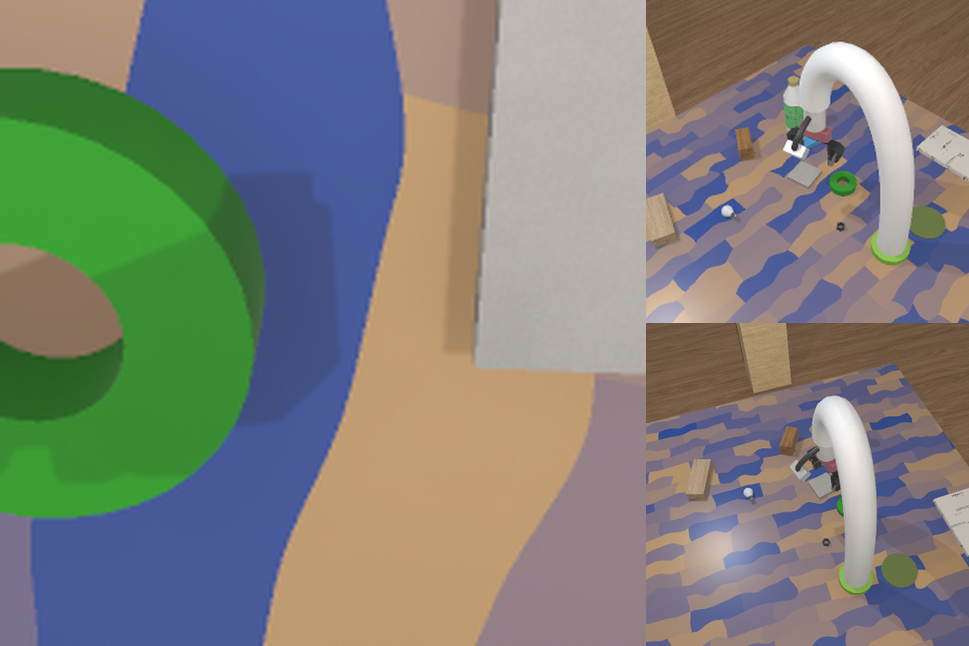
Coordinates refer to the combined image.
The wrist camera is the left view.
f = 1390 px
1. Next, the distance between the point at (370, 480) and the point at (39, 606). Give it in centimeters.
7.2
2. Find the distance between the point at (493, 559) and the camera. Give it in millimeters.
259
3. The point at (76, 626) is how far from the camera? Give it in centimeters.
27.4
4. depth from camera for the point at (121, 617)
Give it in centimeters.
27.2
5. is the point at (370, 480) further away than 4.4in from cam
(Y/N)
Y
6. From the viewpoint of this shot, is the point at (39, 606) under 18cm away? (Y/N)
N
